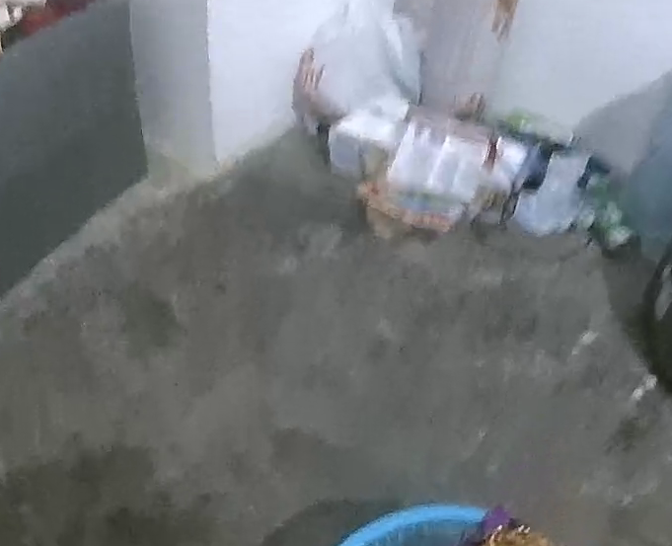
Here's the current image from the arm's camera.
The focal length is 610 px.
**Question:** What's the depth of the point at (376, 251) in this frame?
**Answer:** 1.043 m.

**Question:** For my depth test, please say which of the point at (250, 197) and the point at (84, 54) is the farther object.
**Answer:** The point at (250, 197).

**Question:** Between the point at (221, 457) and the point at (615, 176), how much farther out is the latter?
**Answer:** 0.443 m.

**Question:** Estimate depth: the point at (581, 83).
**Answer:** 1.189 m.

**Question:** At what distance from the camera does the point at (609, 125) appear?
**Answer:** 1.201 m.

